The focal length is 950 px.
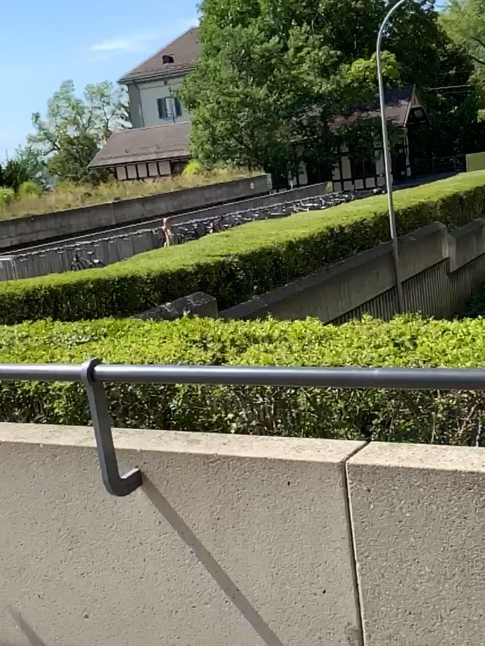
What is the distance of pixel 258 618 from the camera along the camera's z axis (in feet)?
8.67

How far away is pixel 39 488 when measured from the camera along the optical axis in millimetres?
2927

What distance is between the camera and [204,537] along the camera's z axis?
8.74 feet

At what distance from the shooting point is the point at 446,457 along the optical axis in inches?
89.5

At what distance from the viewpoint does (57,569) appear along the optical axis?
2.98 meters

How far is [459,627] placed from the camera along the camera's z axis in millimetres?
2354

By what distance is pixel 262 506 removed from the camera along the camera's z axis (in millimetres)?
2548

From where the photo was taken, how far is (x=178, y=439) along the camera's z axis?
2.68m
